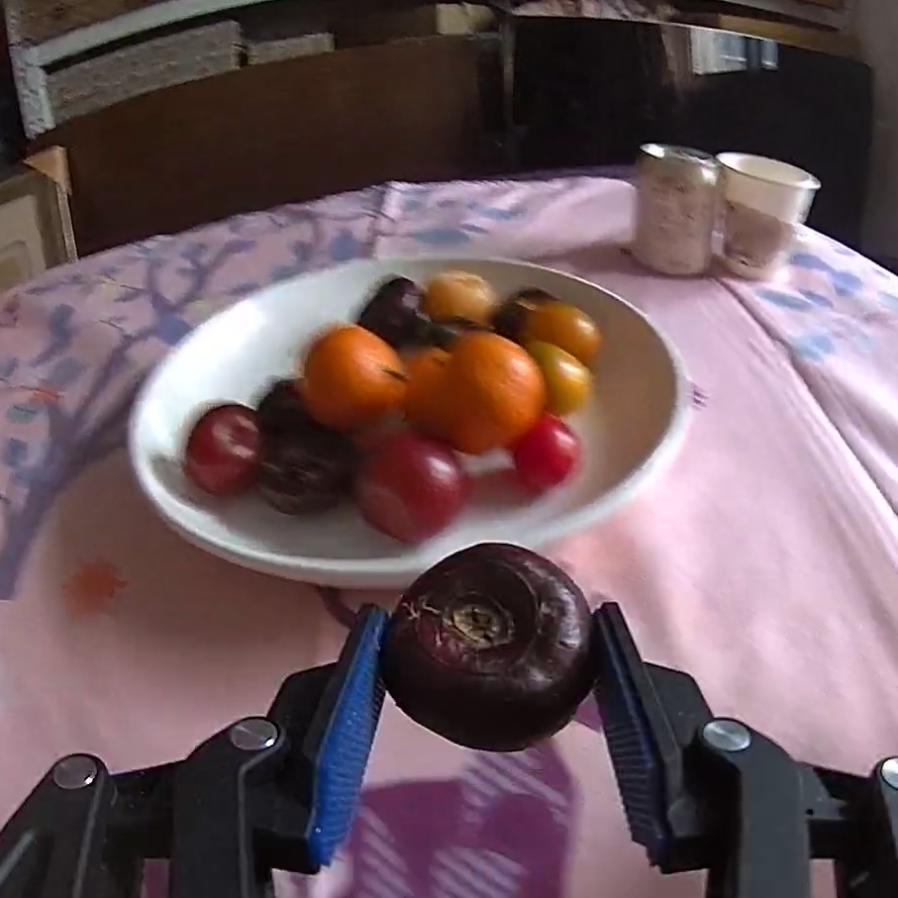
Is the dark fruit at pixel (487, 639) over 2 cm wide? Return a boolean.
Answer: True
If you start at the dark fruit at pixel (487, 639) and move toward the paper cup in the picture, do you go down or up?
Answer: Up
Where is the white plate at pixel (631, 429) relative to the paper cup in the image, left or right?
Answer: Left
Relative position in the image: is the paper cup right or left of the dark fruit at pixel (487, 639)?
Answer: Right
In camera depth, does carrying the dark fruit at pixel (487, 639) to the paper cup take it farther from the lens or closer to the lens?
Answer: Farther
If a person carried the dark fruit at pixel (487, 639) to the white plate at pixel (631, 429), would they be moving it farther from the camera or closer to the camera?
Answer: Farther
